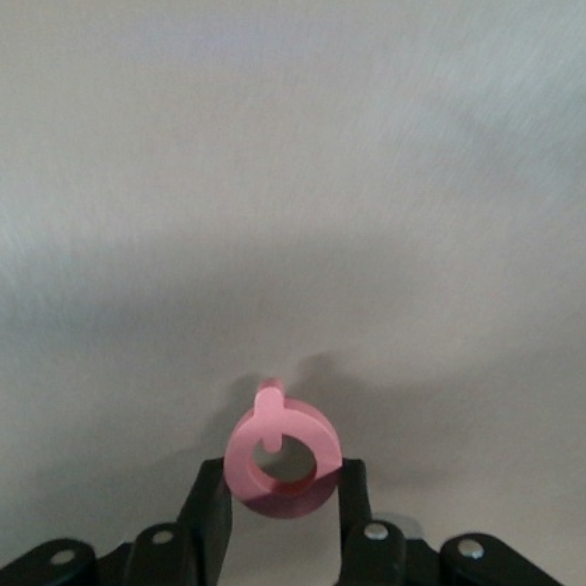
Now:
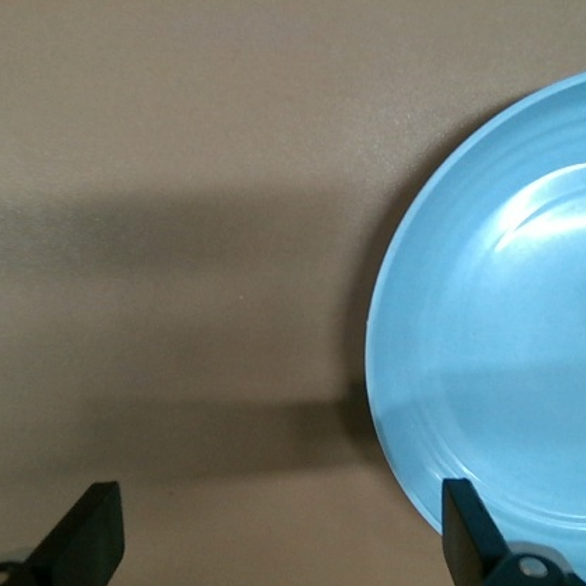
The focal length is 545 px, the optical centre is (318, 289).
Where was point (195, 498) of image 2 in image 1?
out of view
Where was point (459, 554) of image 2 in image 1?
on the gripper
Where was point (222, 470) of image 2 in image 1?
out of view
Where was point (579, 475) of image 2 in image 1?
out of view
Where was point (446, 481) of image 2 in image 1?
on the gripper
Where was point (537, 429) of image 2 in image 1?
out of view
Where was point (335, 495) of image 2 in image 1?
out of view
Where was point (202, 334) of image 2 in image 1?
out of view
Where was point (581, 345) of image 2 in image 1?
out of view
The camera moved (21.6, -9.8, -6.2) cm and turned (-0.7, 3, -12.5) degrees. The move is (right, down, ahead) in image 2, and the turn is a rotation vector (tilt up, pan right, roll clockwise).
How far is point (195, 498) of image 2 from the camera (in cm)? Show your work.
In image 1: out of view, so can't triangulate
Depth by eye ≈ 22.7 cm
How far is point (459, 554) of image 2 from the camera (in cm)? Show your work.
In image 1: it moves with the camera, so can't triangulate
Depth by eye ≈ 12.9 cm
